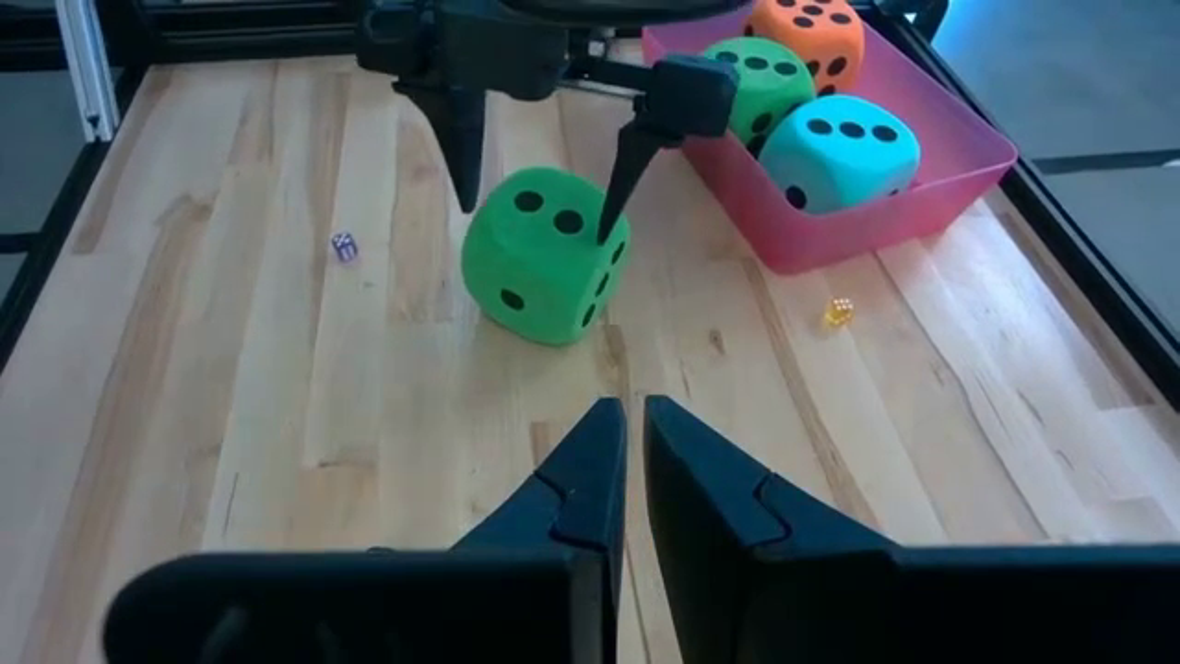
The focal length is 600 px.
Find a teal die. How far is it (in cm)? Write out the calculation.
Location: (841, 154)
Edge pixels: (770, 174), (908, 128)
Size in the image = √((908 − 770)² + (174 − 128)²) = 145 px
True size ≈ 9.4 cm
Depth = focal length × true size / size in the image = 600 × 9.4 / 145 = 38.9 cm
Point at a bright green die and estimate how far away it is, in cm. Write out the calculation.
Location: (539, 268)
Edge pixels: (504, 323), (586, 181)
Size in the image = √((586 − 504)² + (323 − 181)²) = 164 px
True size ≈ 10.0 cm
Depth = focal length × true size / size in the image = 600 × 10.0 / 164 = 36.6 cm
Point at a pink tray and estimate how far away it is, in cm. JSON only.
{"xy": [801, 240], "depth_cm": 39.9}
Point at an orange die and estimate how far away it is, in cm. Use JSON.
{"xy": [834, 45], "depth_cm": 46.5}
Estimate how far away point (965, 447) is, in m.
0.358
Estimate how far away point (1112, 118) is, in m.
1.939
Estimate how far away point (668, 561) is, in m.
0.091
